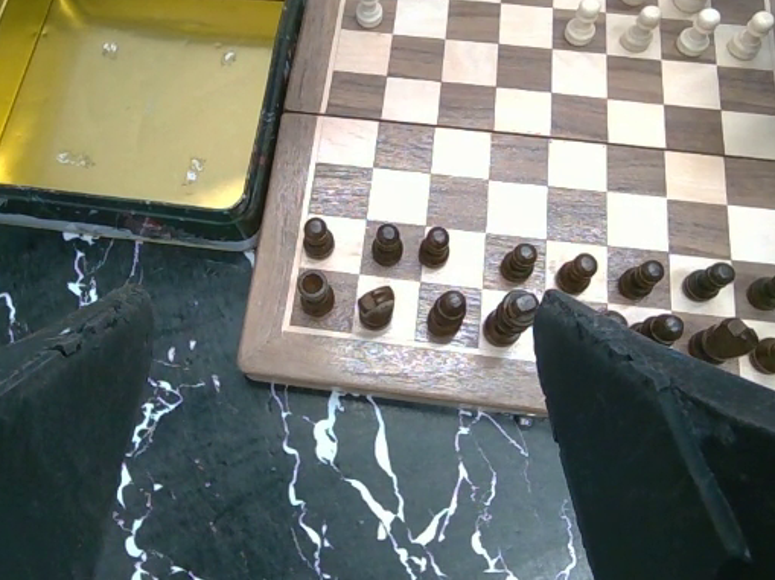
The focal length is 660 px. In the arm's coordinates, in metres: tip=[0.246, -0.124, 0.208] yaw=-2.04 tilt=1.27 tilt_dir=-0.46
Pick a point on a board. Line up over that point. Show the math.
Board: pixel (491, 133)
Where the gripper would land: (355, 409)
Gap right in the image ≈ 0.074 m
Gap up in the image ≈ 0.142 m
Image right, in the arm's axes = (cos(yaw), sin(yaw)) = (cos(-2.04), sin(-2.04)) = (-0.452, -0.892)
Image up, in the arm's axes = (-sin(yaw), cos(yaw)) = (0.892, -0.452)
Move = gap right × image right + gap up × image up = 0.074 × (-0.452, -0.892) + 0.142 × (0.892, -0.452) = (0.093, -0.130) m
New position = tip + move = (0.246, -0.124) + (0.093, -0.130) = (0.339, -0.254) m
Distance to move = √(0.093² + (-0.130)²) = 0.160 m
Lined up before the move (within 0.02 m)? 0.160 ≥ 0.02, so no
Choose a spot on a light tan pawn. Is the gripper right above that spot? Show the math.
Light tan pawn: pixel (746, 41)
Where the gripper would land: (355, 409)
Gap right in the image ≈ 0.217 m
Gap up in the image ≈ 0.192 m
Image right, in the arm's axes = (cos(yaw), sin(yaw)) = (cos(-2.04), sin(-2.04)) = (-0.452, -0.892)
Image up, in the arm's axes = (-sin(yaw), cos(yaw)) = (0.892, -0.452)
Move = gap right × image right + gap up × image up = 0.217 × (-0.452, -0.892) + 0.192 × (0.892, -0.452) = (0.073, -0.280) m
New position = tip + move = (0.246, -0.124) + (0.073, -0.280) = (0.319, -0.404) m
Distance to move = √(0.073² + (-0.280)²) = 0.289 m
Lined up (within 0.02 m)? 0.289 ≥ 0.02, so no
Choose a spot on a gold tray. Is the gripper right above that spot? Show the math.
Gold tray: pixel (105, 104)
Where the gripper would land: (355, 409)
Gap right in the image ≈ -0.152 m
Gap up in the image ≈ 0.178 m
Image right, in the arm's axes = (cos(yaw), sin(yaw)) = (cos(-2.04), sin(-2.04)) = (-0.452, -0.892)
Image up, in the arm's axes = (-sin(yaw), cos(yaw)) = (0.892, -0.452)
Move = gap right × image right + gap up × image up = -0.152 × (-0.452, -0.892) + 0.178 × (0.892, -0.452) = (0.227, 0.055) m
New position = tip + move = (0.246, -0.124) + (0.227, 0.055) = (0.473, -0.069) m
Distance to move = √(0.227² + 0.055²) = 0.234 m
Lined up (within 0.02 m)? 0.234 ≥ 0.02, so no
